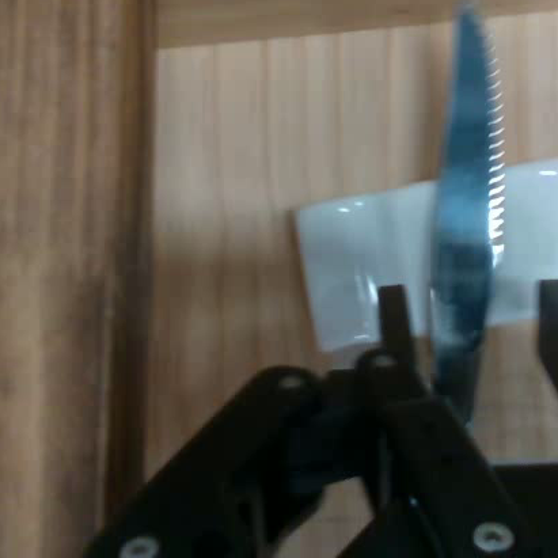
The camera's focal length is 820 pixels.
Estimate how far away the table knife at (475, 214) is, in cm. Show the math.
Actual size ≈ 1.9 cm
Opposite edges: (434, 214), (501, 215)
Size in pixels = sqrt((501 - 434)^2 + (215 - 214)^2) = 67 px
Distance from the camera = focal length * actual size / size in pixels = 820 * 1.9 / 67 = 23.3 cm
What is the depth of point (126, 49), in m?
0.167
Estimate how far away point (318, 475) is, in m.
0.142
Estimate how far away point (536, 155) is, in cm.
25.5
